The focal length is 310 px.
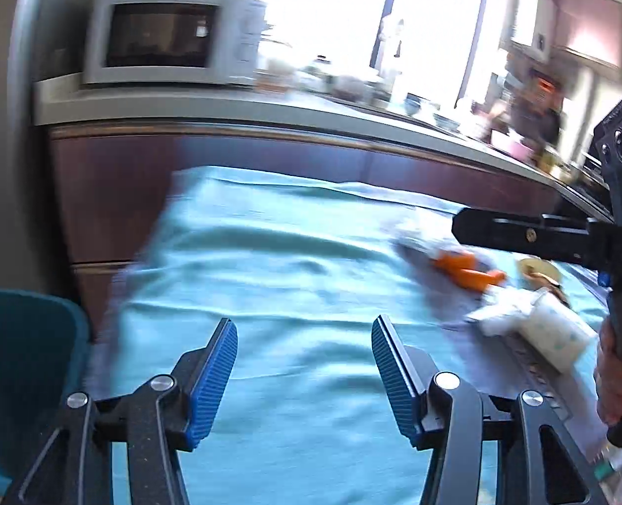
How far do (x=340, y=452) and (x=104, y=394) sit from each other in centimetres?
13.1

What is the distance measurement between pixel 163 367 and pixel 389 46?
3.793 feet

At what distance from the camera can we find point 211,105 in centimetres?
49.9

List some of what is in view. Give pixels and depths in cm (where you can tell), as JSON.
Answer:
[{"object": "crumpled white wrapper", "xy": [499, 312], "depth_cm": 22.9}, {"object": "teal tablecloth", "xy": [281, 272], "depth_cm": 24.9}, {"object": "counter", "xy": [251, 109], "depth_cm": 53.5}, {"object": "white microwave", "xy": [172, 39], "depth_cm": 53.3}, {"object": "plastic bag", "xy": [618, 471]}]

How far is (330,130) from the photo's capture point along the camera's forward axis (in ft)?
2.091

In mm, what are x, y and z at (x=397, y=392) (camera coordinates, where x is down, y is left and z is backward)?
(43, -26, -83)

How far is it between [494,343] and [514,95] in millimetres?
2009

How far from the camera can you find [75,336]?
0.200 meters

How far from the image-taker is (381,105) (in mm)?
1177

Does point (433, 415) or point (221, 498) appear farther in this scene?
point (221, 498)

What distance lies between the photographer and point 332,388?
168mm

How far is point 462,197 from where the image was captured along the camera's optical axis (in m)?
0.968

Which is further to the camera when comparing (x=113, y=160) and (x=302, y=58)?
(x=302, y=58)

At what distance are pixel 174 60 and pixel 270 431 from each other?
2.480 ft

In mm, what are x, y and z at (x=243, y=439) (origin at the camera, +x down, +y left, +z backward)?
(93, 33, -129)

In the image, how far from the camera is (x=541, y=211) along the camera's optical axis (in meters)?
1.403

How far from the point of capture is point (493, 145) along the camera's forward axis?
1.414 metres

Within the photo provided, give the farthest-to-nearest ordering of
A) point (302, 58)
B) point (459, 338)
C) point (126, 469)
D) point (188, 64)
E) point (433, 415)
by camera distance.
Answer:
point (302, 58) > point (188, 64) > point (459, 338) > point (126, 469) > point (433, 415)
